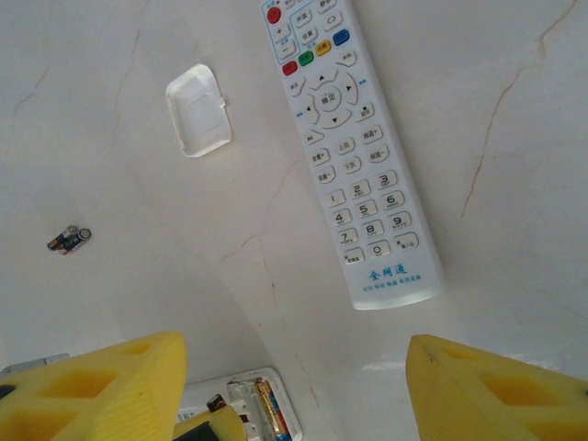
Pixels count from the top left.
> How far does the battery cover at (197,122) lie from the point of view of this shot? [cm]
About 25.2 centimetres.
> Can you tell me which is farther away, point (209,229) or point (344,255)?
That's point (209,229).
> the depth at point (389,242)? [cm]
The depth is 17.6 centimetres.
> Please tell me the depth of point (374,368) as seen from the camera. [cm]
Roughly 21.1 centimetres from the viewpoint.
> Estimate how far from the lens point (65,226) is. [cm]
Looks like 34.2 centimetres.
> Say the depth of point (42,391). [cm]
The depth is 6.3 centimetres.
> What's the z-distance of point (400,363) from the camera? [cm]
Point (400,363) sits about 20.3 centimetres away.
